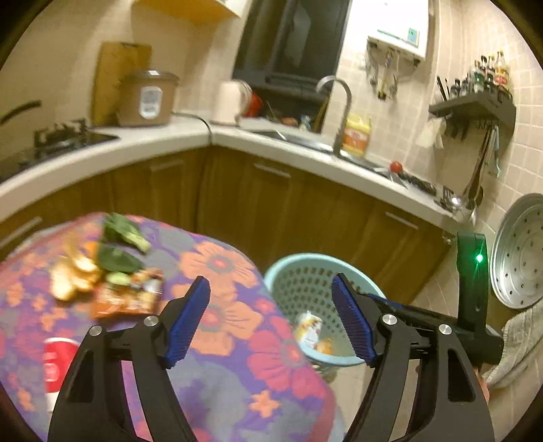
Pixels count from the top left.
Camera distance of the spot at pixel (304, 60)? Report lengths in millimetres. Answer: 1016 mm
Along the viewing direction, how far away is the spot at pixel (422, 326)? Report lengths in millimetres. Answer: 109 mm
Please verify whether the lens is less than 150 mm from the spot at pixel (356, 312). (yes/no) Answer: yes
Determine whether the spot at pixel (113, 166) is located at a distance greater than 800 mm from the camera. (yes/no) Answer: no
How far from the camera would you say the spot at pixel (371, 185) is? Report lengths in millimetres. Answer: 620 mm
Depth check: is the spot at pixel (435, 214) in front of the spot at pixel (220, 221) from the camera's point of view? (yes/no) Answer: yes
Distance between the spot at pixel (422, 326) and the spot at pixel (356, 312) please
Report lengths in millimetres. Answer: 91 mm
